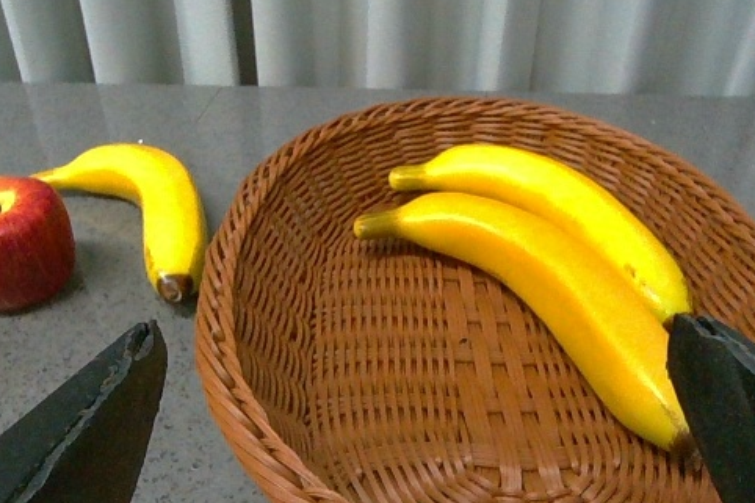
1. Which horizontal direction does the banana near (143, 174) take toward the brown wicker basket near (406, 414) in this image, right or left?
right
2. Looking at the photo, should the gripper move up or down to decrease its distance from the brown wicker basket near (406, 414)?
down
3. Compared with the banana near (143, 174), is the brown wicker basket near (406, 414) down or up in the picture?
down
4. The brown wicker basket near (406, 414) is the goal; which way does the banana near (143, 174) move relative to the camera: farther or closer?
closer
